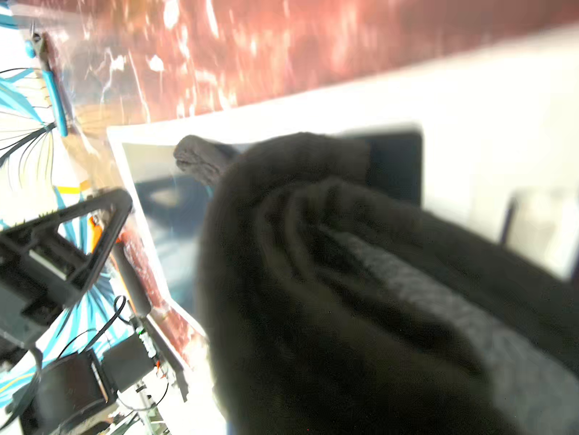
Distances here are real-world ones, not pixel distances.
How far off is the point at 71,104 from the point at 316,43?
0.344 m

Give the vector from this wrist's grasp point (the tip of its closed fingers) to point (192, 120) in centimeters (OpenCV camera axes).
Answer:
(-4.1, -9.1, 1.3)

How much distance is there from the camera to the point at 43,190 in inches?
18.20

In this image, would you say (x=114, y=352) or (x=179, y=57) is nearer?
(x=179, y=57)

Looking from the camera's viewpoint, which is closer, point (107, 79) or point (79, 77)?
point (107, 79)

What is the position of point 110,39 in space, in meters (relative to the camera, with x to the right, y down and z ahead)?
(-0.108, -0.100, 0.141)

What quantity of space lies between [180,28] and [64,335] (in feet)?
2.451

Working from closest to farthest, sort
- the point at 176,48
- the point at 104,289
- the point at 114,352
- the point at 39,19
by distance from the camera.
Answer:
the point at 176,48 → the point at 39,19 → the point at 114,352 → the point at 104,289

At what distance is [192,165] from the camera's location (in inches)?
4.23

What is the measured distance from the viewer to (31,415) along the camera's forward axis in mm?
270

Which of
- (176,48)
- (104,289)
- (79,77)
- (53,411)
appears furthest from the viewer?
(104,289)

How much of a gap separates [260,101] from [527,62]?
6.2 cm

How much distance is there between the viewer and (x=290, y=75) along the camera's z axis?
0.224ft

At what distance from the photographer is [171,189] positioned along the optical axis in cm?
15.0

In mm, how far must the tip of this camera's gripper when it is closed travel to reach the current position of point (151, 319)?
346

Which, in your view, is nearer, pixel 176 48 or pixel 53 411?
pixel 176 48

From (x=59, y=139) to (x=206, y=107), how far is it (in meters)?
0.570

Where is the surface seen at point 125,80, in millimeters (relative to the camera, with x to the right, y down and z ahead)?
(-102, -79, 145)

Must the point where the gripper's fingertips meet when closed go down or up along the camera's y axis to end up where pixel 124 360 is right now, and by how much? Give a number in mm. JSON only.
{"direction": "down", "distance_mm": 142}

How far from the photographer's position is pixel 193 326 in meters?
0.218

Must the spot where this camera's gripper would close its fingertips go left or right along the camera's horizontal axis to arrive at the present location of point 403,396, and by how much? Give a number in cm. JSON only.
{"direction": "right", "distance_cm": 3.0}

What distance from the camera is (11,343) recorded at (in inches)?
6.41

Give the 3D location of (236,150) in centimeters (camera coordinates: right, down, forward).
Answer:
(-2.1, -2.5, 9.4)

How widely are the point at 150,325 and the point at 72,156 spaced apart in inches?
11.48

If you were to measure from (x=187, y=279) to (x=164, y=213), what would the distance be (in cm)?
5.0

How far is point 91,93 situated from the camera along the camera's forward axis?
202 millimetres

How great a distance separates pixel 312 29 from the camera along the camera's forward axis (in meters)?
0.060
